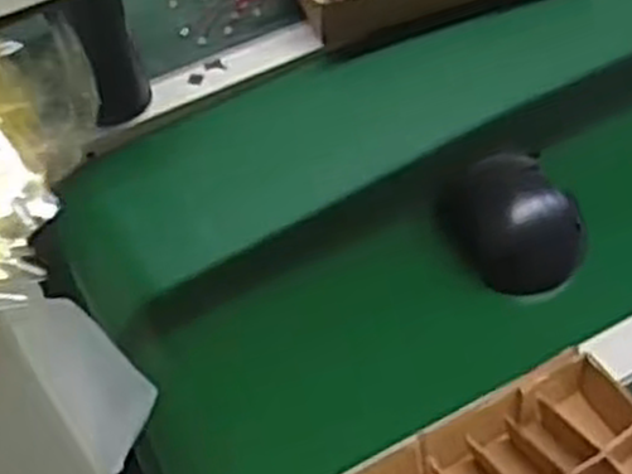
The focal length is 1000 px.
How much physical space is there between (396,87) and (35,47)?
2.407 feet

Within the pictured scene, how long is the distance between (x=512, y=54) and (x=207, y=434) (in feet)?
1.74

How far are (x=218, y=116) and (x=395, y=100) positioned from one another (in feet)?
0.61

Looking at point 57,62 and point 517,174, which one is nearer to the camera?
point 57,62

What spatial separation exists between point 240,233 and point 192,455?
0.25m

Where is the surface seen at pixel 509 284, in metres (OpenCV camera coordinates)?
(0.153, 0.037, 0.795)

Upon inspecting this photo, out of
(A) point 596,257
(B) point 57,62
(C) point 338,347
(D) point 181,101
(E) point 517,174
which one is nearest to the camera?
(B) point 57,62

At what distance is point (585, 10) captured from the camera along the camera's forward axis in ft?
3.46

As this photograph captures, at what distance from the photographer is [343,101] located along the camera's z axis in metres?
1.01

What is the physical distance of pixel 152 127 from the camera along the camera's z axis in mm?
964

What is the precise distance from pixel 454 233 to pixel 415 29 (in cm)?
30.5

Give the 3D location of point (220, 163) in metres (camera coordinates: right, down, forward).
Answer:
(-0.094, -0.073, 0.983)

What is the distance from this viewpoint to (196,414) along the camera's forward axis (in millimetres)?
815

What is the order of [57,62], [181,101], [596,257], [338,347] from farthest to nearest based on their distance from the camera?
[596,257], [181,101], [338,347], [57,62]

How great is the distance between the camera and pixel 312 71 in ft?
3.25

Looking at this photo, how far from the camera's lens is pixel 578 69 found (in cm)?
108.8

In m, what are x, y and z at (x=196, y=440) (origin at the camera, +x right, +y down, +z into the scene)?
(-0.095, 0.161, 0.810)

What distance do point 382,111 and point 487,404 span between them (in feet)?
1.43

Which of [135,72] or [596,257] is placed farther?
[596,257]

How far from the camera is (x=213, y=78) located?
97.4 cm

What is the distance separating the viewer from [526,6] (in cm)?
105.5

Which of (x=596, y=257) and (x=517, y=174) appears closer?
(x=517, y=174)

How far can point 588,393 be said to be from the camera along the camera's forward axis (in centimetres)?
70.6
